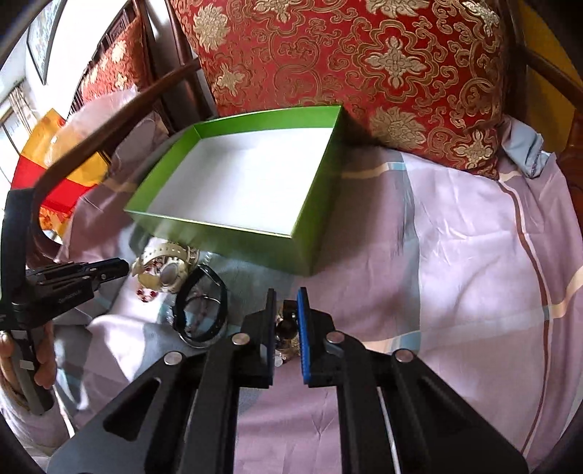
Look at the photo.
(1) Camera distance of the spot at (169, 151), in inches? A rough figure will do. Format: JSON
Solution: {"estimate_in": 13}
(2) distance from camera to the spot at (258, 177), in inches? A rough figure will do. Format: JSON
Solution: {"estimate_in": 13}
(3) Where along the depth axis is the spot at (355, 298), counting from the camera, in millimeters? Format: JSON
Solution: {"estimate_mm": 188}
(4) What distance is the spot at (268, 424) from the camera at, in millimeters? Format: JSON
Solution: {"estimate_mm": 137}
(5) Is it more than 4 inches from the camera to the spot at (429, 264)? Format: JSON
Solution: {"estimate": true}
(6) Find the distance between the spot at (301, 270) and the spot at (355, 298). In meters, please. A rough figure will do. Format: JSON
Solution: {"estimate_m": 0.06}
